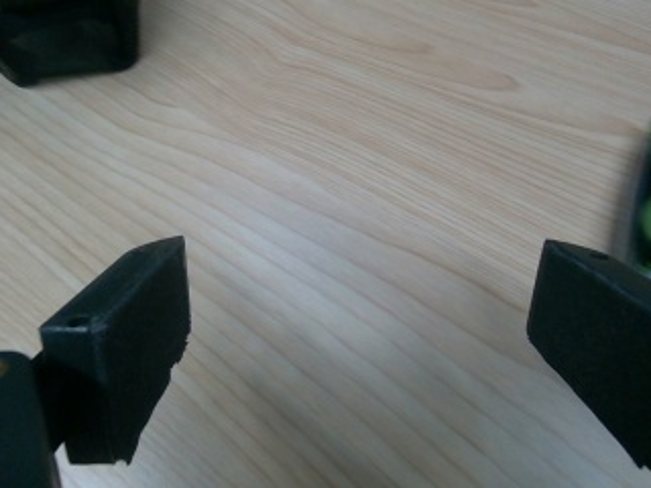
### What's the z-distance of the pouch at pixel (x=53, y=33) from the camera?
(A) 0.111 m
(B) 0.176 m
B

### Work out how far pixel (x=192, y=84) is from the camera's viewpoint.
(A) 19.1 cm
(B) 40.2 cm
A

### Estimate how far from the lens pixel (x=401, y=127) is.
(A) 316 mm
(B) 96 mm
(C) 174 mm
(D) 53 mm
C

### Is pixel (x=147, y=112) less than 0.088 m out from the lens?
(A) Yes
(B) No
B

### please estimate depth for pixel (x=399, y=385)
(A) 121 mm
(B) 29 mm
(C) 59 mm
A

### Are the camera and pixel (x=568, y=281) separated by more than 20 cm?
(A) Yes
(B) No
B

